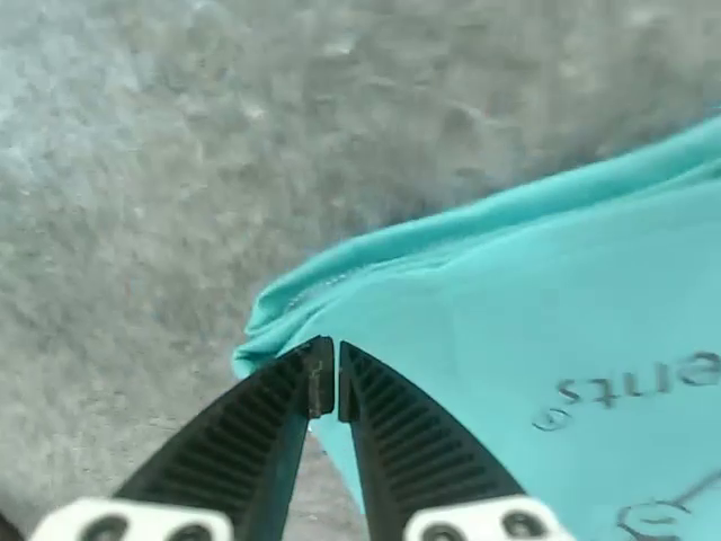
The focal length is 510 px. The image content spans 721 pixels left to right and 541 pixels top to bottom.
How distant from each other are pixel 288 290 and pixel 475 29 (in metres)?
0.09

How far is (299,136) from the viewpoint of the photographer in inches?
5.39

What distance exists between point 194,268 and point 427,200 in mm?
76

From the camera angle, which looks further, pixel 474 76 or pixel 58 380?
pixel 58 380

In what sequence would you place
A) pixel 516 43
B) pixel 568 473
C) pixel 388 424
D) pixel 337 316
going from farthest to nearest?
pixel 568 473 → pixel 337 316 → pixel 516 43 → pixel 388 424

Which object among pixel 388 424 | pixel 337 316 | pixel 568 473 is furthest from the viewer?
pixel 568 473

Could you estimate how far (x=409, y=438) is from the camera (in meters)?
0.10

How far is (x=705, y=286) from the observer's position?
0.449ft

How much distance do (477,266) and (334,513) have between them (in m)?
0.14

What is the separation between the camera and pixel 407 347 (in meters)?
0.16

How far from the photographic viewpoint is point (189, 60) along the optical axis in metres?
0.13

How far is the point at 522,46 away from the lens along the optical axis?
0.12 meters

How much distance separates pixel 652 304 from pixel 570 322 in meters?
0.02

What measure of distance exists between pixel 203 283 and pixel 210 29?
0.245ft

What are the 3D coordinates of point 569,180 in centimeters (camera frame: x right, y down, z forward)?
(5.1, -2.3, 13.1)

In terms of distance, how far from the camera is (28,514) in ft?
0.74

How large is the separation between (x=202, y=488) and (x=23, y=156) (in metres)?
0.12

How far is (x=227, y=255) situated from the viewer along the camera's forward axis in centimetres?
15.6

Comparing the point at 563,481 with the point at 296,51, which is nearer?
the point at 296,51

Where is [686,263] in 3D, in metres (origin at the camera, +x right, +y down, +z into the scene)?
(0.082, -0.002, 0.134)

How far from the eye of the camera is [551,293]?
0.466 ft

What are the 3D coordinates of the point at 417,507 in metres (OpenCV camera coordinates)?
(0.007, 0.037, 0.080)

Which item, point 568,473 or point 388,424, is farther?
point 568,473
